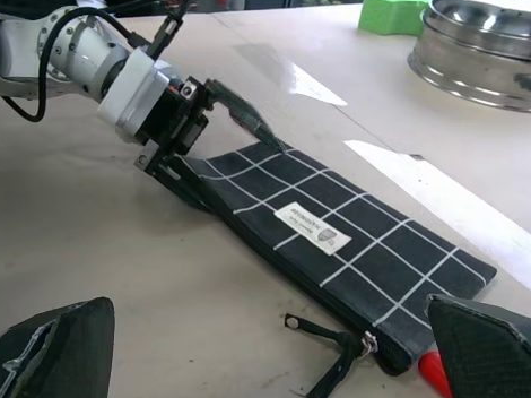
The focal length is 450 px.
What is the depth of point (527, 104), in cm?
50.0
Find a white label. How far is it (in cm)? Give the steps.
Location: (312, 228)
Edge pixels: (282, 209), (340, 247)
Apparent size = sqrt((340 - 282)**2 + (247 - 209)**2) = 69 px
Physical size ~ 5.0 cm
Distance from the camera = focal length * physical size / apparent size = 450 * 5.0 / 69 = 32.6 cm
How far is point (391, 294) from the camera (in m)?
0.267
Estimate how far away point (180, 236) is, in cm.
30.0
